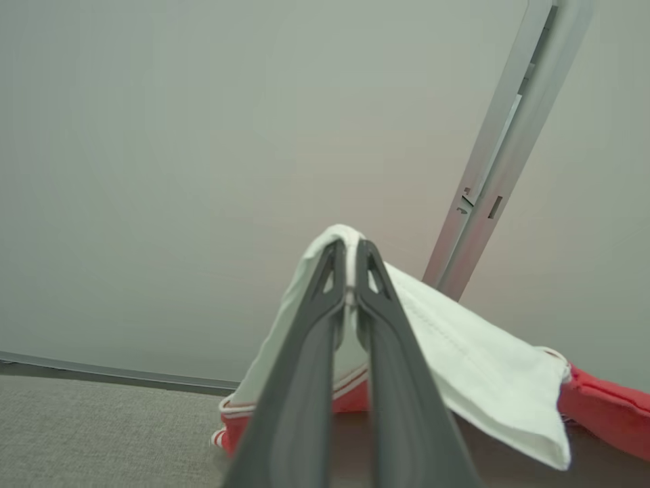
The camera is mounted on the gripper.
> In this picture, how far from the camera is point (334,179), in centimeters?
Point (334,179) sits about 44.0 cm away.
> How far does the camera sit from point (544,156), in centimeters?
The camera is 42.7 cm from point (544,156).
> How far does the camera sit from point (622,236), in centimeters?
I'd estimate 47.8 cm.
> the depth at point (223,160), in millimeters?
Roughly 428 mm from the viewpoint.
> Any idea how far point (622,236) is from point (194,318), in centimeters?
The distance is about 68.5 cm.
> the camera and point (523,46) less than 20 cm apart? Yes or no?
no
